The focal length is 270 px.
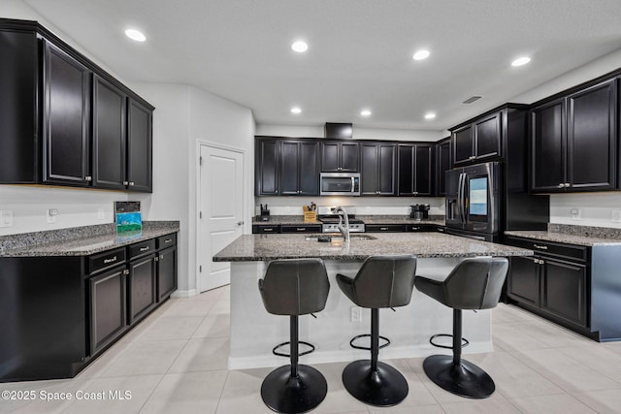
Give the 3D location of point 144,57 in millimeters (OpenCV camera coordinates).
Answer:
(-1780, -1598, 2883)

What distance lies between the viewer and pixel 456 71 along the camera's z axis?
309cm

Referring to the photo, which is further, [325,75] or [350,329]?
[325,75]

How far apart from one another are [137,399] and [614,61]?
5.04m

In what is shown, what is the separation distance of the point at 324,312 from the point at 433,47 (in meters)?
2.67

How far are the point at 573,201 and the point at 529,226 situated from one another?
0.51 m

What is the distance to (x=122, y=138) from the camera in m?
2.88

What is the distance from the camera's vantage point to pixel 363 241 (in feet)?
7.80

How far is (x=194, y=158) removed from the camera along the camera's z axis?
3.59 metres

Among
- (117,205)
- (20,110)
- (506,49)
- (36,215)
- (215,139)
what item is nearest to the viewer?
(20,110)

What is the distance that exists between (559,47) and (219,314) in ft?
14.4

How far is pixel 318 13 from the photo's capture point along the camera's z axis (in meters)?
2.16

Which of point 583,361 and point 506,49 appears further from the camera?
point 506,49

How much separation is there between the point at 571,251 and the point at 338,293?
7.57 feet

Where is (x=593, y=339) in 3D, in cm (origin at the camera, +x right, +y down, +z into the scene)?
(258, 121, 246)

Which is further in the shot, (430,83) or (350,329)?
(430,83)

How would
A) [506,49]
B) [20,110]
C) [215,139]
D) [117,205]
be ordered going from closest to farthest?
[20,110], [506,49], [117,205], [215,139]

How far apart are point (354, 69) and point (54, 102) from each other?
2.74m

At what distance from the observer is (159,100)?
11.5ft

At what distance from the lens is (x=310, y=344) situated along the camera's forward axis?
208 centimetres

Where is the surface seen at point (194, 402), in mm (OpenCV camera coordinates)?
(-735, 1242, 1708)

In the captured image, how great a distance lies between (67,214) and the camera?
8.21ft

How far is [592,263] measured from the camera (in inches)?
95.0
